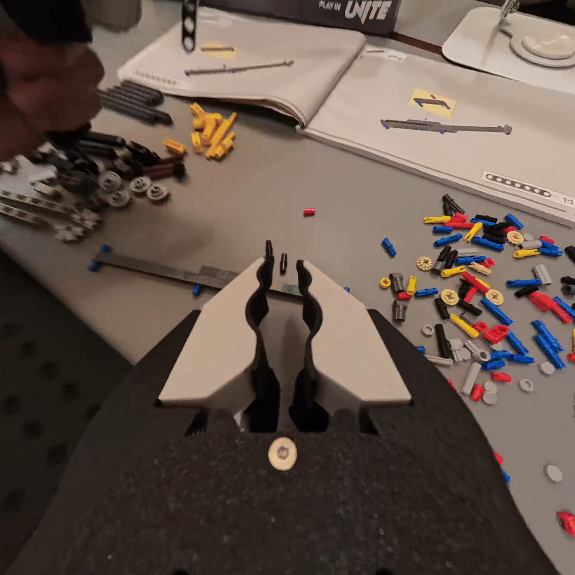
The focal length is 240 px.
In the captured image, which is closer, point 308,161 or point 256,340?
point 256,340

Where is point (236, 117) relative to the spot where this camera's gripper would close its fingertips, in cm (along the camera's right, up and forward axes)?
(-5.6, 17.6, 11.8)

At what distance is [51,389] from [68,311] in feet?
0.19

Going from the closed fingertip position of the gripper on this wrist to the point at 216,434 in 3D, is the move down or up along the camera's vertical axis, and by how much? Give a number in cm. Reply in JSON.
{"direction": "down", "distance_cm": 4.7}

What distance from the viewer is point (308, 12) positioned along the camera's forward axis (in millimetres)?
339

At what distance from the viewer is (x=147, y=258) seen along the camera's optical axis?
202 mm

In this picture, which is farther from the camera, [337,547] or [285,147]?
[285,147]

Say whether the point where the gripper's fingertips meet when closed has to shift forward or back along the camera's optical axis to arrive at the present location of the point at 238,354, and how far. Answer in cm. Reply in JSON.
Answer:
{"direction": "back", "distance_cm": 7.6}

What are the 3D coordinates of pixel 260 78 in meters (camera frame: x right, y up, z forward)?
(-0.032, 0.245, 0.282)

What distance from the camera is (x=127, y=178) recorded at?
0.23 m

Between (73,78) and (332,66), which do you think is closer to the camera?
(73,78)

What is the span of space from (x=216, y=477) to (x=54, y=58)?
0.22 metres

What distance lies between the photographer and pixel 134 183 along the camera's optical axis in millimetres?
228

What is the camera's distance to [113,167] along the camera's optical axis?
0.23m

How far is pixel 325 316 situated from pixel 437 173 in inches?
8.89

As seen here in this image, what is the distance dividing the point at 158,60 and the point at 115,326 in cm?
35.4

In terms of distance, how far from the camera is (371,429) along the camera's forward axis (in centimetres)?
6.1

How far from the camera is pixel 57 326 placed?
0.534 ft

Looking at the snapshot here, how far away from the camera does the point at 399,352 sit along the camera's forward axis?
77 millimetres

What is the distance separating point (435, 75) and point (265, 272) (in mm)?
355

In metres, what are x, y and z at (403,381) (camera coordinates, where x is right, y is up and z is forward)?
(0.033, -0.027, 0.068)

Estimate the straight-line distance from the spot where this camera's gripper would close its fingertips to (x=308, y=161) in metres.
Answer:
0.15

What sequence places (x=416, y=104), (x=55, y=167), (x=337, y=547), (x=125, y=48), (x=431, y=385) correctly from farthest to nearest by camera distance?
(x=125, y=48), (x=416, y=104), (x=55, y=167), (x=431, y=385), (x=337, y=547)

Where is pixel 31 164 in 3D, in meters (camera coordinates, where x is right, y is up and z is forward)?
(-0.259, 0.125, 0.244)

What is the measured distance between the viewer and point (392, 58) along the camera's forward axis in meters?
0.30

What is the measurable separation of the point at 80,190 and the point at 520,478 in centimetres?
39.4

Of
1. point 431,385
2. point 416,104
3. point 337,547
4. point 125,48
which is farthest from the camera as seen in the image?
point 125,48
